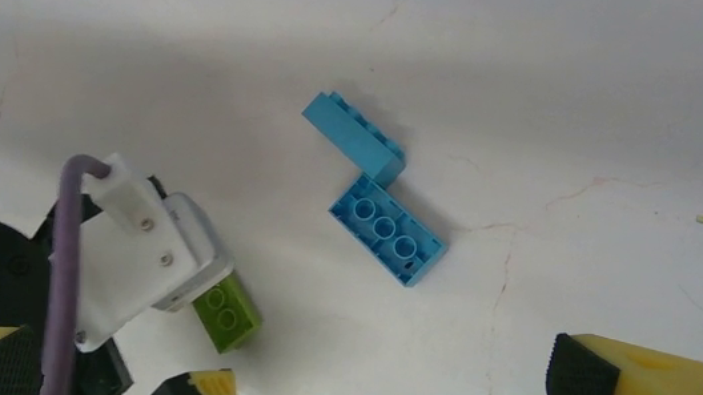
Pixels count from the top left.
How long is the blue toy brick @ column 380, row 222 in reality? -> 65 mm
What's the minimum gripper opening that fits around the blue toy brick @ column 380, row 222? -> 30 mm
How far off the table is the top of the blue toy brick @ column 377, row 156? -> 30 mm
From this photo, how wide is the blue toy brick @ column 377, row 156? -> 23 mm
